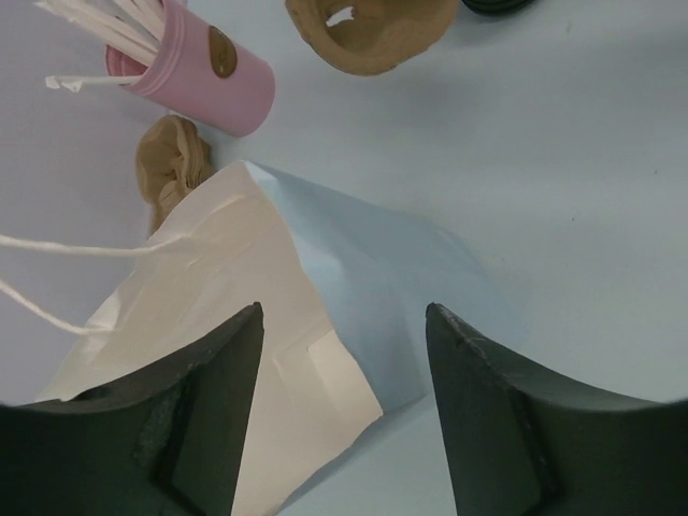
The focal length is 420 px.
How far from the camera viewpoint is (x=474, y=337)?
4.23 inches

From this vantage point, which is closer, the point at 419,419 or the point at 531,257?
the point at 531,257

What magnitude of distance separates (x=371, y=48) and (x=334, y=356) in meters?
0.328

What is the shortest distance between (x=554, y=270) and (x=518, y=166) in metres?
0.095

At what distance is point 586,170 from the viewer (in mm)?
338

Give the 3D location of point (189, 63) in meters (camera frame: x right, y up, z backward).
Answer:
(-0.161, 0.201, -0.424)

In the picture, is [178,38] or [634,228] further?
[178,38]

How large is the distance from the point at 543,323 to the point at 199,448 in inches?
12.87

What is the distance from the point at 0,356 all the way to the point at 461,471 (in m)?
0.633

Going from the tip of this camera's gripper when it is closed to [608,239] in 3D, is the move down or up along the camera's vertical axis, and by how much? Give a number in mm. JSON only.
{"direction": "up", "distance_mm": 35}

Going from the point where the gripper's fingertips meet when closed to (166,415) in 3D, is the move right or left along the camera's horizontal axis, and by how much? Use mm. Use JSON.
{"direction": "left", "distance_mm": 29}

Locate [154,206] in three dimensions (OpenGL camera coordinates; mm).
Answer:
(-249, 70, -538)

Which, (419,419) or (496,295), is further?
(419,419)

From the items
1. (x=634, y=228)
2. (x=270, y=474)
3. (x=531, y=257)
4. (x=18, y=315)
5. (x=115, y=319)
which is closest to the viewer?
(x=115, y=319)

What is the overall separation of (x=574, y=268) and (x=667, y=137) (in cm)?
11.7

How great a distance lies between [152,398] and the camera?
0.222 feet

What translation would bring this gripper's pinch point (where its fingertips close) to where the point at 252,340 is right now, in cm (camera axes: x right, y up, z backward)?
(-2.8, -0.7, 1.7)

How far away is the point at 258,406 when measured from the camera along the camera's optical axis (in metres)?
0.506

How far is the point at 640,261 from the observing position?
31.6 cm

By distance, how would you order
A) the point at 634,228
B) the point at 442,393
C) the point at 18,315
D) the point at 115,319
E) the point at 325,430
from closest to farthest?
the point at 442,393 → the point at 115,319 → the point at 634,228 → the point at 325,430 → the point at 18,315

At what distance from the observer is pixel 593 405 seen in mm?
59

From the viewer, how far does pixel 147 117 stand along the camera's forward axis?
0.643 m

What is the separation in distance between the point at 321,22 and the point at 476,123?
0.803ft

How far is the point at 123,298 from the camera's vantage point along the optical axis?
24.7 cm

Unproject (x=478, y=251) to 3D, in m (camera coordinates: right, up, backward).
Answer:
(0.119, 0.009, -0.380)

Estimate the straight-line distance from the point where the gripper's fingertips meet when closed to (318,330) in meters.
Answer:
0.323

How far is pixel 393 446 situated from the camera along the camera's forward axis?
1.348ft
